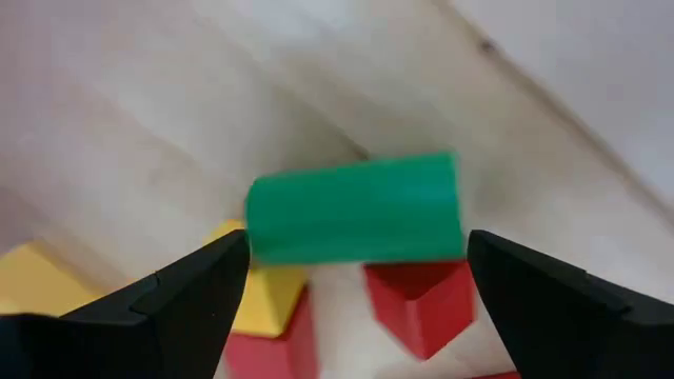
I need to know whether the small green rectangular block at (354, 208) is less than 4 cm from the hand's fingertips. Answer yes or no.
yes
